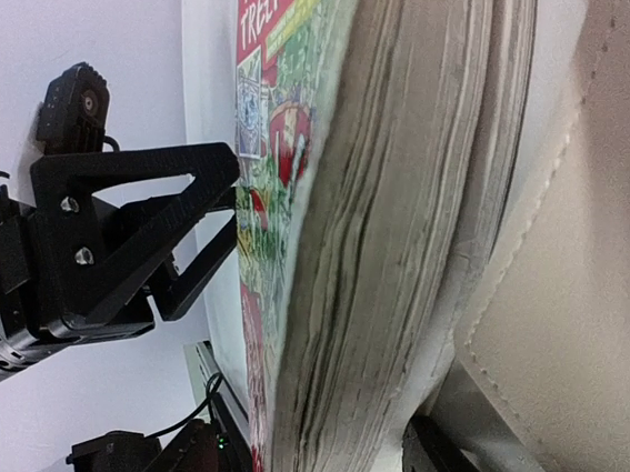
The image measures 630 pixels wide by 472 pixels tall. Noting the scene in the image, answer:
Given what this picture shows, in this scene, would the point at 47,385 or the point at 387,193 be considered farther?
the point at 47,385

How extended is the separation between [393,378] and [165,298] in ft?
0.465

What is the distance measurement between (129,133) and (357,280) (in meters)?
0.437

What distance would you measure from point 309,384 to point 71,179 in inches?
4.57

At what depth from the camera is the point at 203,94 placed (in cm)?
31.1

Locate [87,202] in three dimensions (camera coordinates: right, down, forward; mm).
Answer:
(-87, -13, 128)

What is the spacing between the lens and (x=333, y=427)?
8.0 cm

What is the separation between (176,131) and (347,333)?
43.2 cm

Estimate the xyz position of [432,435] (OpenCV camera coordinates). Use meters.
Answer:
(0.028, 0.047, 0.079)

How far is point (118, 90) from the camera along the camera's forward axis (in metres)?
0.401

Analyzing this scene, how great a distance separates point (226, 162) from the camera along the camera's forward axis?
138 mm

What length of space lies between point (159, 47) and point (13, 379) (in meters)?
0.465

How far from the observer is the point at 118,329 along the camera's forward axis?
0.142 m

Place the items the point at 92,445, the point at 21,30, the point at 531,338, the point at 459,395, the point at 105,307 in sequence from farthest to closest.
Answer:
the point at 21,30
the point at 92,445
the point at 105,307
the point at 459,395
the point at 531,338

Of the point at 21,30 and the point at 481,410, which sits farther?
the point at 21,30

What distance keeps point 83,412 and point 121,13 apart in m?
0.525

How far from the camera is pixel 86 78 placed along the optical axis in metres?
0.170

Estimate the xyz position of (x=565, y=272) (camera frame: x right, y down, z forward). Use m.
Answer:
(0.039, 0.006, 0.051)

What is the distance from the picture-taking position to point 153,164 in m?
0.132

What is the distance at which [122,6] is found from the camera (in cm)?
39.1

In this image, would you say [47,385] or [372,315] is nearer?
[372,315]

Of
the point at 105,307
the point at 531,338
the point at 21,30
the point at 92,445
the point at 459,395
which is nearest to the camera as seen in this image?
the point at 531,338

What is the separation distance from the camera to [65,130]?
15.7cm
